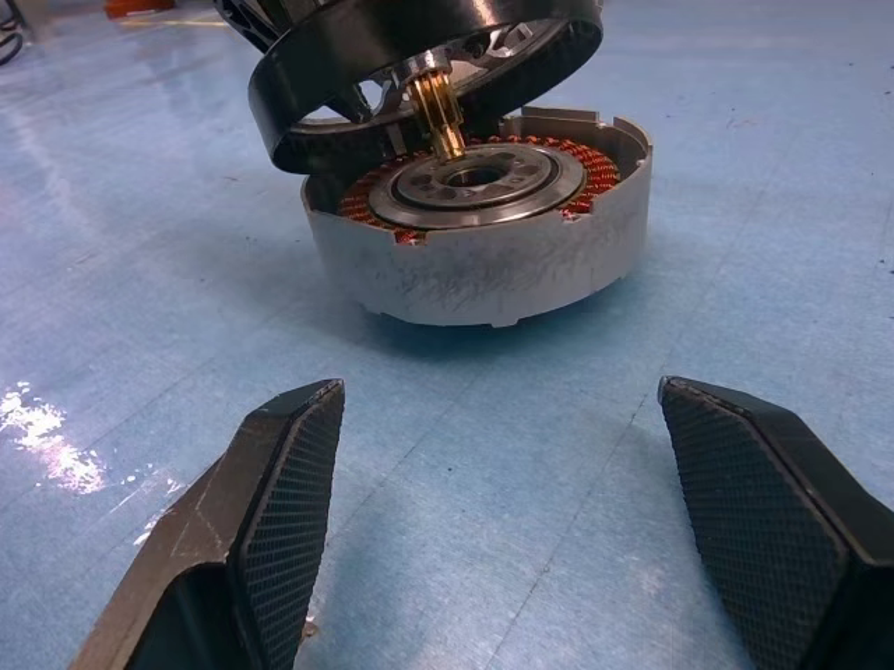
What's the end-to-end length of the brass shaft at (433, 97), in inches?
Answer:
0.9 inches
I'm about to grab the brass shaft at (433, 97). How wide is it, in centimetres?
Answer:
1.0 centimetres
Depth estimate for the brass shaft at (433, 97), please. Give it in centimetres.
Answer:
14.9 centimetres
